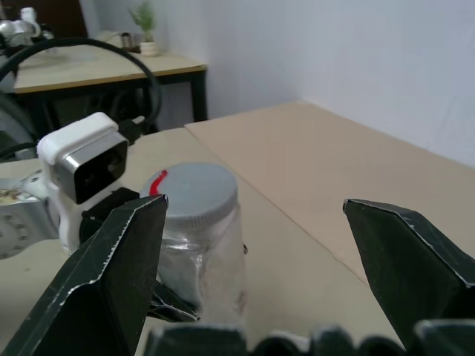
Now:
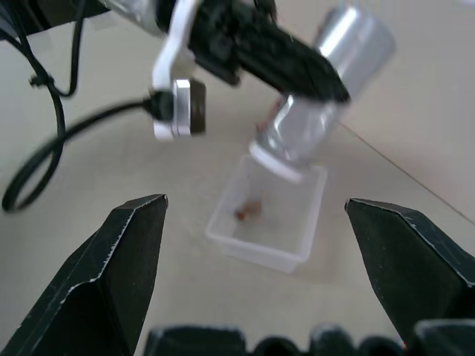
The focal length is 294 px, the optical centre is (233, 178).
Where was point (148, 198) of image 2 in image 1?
on the gripper
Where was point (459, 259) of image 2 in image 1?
on the gripper
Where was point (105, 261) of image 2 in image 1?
on the gripper
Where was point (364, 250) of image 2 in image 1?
on the gripper
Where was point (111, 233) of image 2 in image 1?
on the gripper
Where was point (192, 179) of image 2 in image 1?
out of view
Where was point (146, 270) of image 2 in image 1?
on the gripper
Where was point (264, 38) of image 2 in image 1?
moved
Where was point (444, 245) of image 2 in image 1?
on the gripper
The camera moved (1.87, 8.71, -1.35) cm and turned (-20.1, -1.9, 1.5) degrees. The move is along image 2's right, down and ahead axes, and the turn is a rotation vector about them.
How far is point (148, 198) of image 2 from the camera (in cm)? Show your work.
Same point in image 1: it moves with the camera, so can't triangulate
Depth: about 9.1 cm
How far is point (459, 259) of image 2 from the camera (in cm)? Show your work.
Same point in image 1: it moves with the camera, so can't triangulate
Depth: about 6.1 cm
